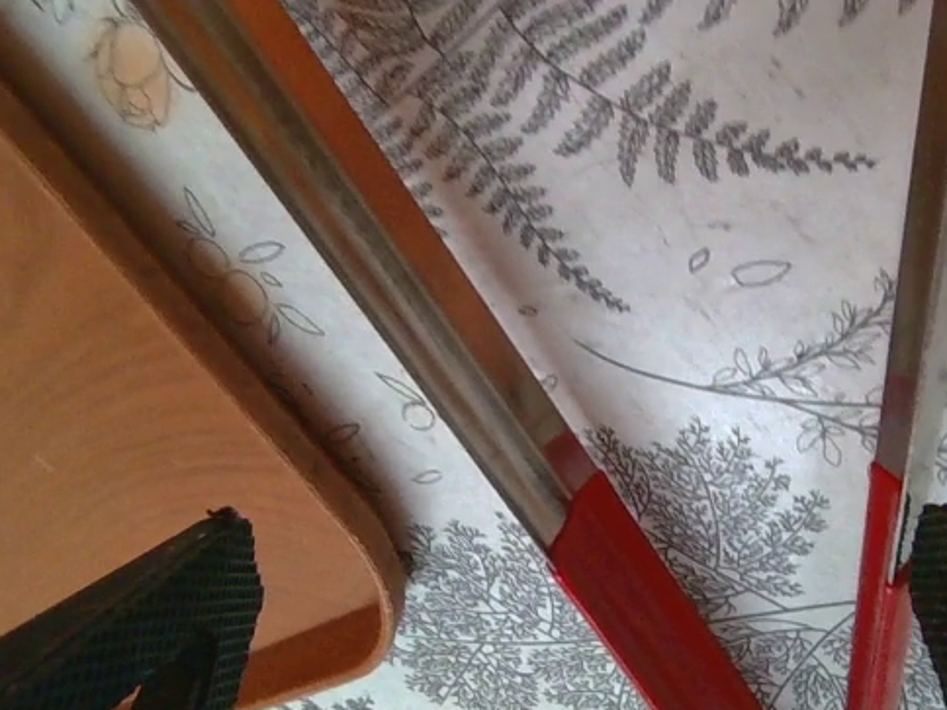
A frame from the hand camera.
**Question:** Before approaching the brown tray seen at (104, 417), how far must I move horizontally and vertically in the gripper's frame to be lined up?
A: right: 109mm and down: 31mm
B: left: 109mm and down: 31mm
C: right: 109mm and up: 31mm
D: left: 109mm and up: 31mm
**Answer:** B

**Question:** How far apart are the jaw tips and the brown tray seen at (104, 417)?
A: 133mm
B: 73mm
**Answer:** A

